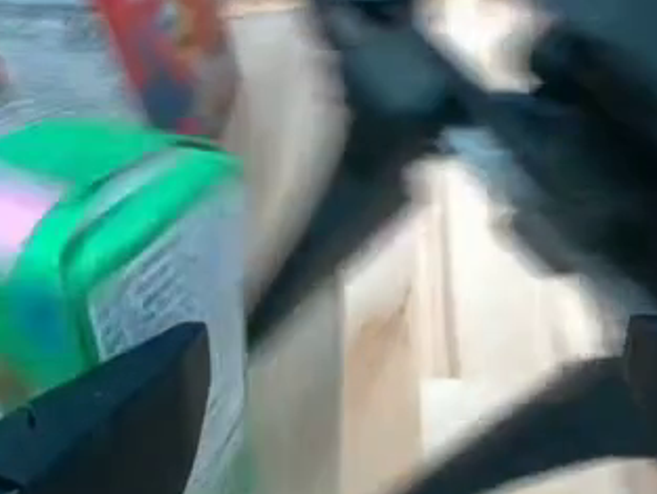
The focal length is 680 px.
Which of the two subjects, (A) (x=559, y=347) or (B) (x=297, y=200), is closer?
(B) (x=297, y=200)

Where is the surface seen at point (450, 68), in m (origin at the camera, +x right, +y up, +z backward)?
(0.027, 0.040, -0.151)

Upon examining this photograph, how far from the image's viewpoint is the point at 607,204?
13.6 cm

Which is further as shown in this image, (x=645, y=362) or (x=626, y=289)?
(x=626, y=289)

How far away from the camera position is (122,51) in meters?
0.177

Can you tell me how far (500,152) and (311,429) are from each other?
9.8 cm

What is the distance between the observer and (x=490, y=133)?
152 millimetres

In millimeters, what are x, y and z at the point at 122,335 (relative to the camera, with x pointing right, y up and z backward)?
(-34, -14, -113)

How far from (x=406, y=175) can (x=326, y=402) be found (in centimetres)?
7.7

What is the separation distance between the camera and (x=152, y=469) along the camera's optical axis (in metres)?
0.087

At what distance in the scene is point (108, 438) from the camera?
0.075 meters

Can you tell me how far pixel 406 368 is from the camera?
14.17 inches

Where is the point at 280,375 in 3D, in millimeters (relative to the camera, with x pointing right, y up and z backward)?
(-15, -39, -208)

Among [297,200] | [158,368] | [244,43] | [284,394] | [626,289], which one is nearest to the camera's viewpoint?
[158,368]

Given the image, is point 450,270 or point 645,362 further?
point 450,270

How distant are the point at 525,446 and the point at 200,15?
0.166m

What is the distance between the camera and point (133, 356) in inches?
3.65

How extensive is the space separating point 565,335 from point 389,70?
254mm

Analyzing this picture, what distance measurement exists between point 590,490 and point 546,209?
223 mm

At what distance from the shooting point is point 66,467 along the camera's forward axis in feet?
0.219

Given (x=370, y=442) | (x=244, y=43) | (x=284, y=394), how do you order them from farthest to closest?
(x=370, y=442) → (x=244, y=43) → (x=284, y=394)

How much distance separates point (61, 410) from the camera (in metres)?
0.076

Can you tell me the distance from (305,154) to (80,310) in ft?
0.506
